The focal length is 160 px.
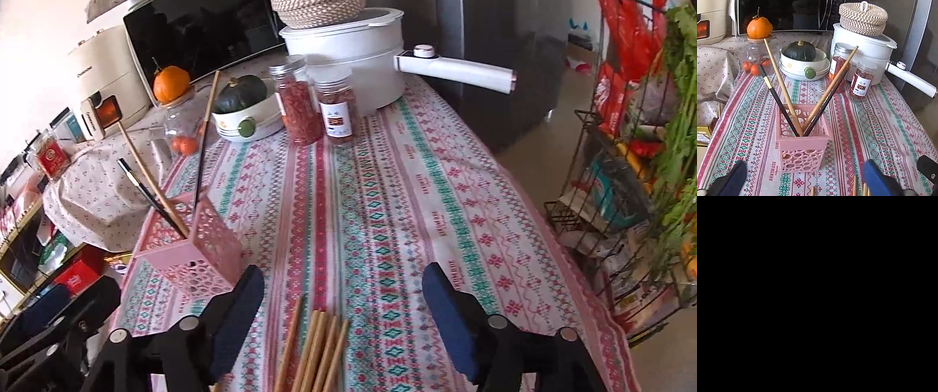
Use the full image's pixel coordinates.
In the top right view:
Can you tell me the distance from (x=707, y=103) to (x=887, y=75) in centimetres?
86.0

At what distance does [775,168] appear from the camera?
10.19 inches

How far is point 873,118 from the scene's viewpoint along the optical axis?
0.41 meters

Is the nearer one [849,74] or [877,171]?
[877,171]

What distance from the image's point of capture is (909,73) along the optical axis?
486 millimetres

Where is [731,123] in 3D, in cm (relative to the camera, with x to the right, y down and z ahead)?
(-19.8, 5.5, 32.2)

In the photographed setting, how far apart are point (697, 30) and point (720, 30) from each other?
10.3cm

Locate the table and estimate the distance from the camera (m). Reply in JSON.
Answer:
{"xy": [895, 116], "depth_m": 0.442}

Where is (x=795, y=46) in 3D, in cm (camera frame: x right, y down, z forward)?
(-6.9, -16.8, 49.0)

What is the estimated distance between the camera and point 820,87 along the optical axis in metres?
0.50

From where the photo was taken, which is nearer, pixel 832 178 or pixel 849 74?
pixel 832 178

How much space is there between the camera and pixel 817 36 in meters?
0.69

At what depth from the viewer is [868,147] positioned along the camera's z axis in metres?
0.33

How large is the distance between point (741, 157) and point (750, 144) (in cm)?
3.8

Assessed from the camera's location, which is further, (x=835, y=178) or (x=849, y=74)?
(x=849, y=74)

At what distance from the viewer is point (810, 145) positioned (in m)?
0.21

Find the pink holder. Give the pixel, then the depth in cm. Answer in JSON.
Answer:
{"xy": [802, 141], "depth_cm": 20.6}

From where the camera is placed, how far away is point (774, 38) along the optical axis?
52.9cm

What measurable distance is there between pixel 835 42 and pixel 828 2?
8.87 inches
